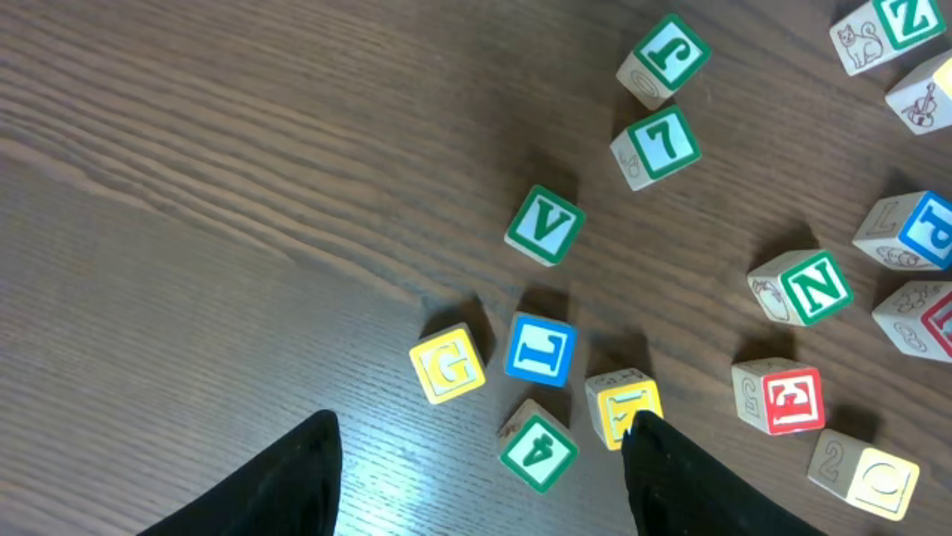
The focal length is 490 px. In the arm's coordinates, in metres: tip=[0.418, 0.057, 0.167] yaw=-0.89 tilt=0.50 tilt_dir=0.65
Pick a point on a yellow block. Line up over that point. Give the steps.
Yellow block: pixel (448, 364)
Going straight down, the gripper lands at: (471, 349)
Offset right in the image ≈ -0.011 m
Offset up in the image ≈ -0.007 m
Image right, in the arm's axes = (cos(yaw), sin(yaw)) = (cos(-0.89), sin(-0.89)) = (0.629, -0.777)
Image up, in the arm's axes = (-sin(yaw), cos(yaw)) = (0.777, 0.629)
Move = offset right × image right + offset up × image up = -0.011 × (0.629, -0.777) + (-0.007) × (0.777, 0.629) = (-0.012, 0.004) m
Target = tip + move = (0.418, 0.057) + (-0.012, 0.004) = (0.406, 0.061) m
Distance to move = √((-0.012)² + 0.004²) = 0.013 m
Lined up already (within 0.02 m)? 0.013 < 0.02, so yes
